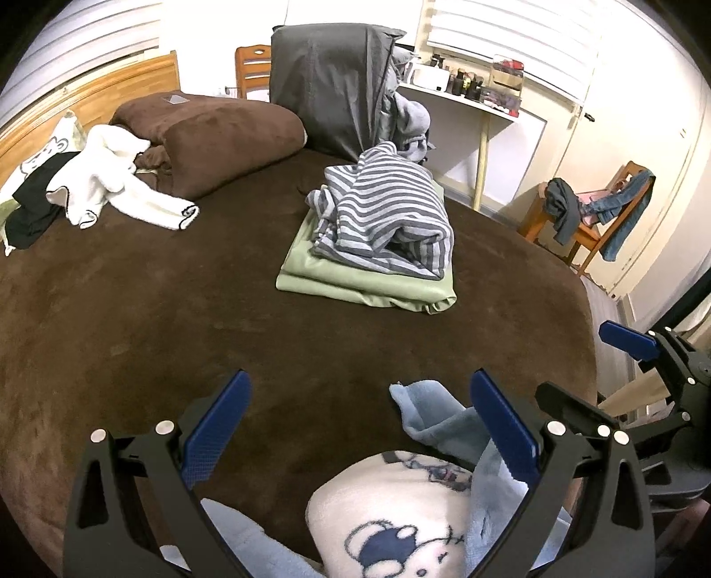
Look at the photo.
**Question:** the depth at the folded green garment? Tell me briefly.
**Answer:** It's 40.4 centimetres away.

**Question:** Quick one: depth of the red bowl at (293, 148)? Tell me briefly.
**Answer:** I can't tell, because I don't see any red bowl.

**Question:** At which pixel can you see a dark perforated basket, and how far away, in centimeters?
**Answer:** I can't find the dark perforated basket in this picture.

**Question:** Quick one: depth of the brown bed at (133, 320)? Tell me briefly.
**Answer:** It's roughly 34.9 centimetres from the lens.

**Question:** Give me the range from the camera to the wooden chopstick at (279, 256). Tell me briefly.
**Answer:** I can't see the wooden chopstick here.

